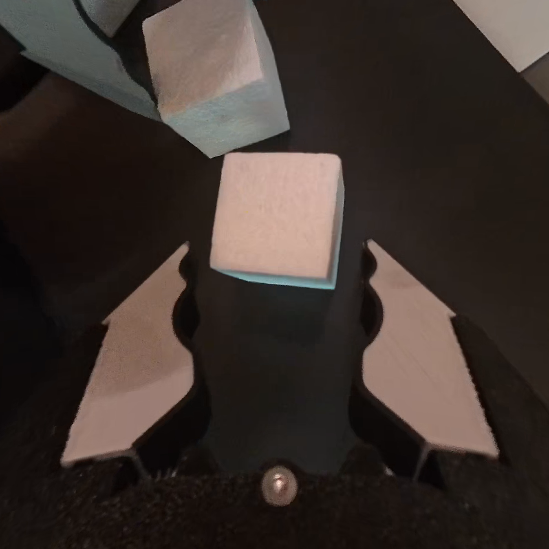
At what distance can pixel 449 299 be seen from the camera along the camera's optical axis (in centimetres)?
15.5

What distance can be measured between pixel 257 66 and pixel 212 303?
115mm

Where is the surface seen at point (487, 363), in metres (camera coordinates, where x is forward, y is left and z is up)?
(0.077, -0.051, -0.021)

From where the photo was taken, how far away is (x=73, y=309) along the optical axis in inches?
7.91

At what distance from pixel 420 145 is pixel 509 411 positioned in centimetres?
13.5

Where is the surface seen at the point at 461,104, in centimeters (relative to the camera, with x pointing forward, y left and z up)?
(15.8, -9.1, 8.3)

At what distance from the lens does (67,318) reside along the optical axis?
201 mm

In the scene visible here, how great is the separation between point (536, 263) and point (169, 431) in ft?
0.551

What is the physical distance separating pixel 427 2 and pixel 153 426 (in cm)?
21.6

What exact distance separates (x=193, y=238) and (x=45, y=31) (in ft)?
0.337

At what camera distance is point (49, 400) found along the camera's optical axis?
0.229 ft

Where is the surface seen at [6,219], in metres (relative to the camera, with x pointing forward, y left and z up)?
(0.217, 0.173, 0.036)

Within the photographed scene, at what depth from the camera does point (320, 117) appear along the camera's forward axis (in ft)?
0.566

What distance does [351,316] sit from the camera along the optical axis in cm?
16.5

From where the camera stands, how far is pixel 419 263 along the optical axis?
159 mm

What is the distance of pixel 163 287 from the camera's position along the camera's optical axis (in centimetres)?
10.4

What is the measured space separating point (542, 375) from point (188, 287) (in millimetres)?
159

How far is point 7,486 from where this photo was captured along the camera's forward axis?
5.6cm
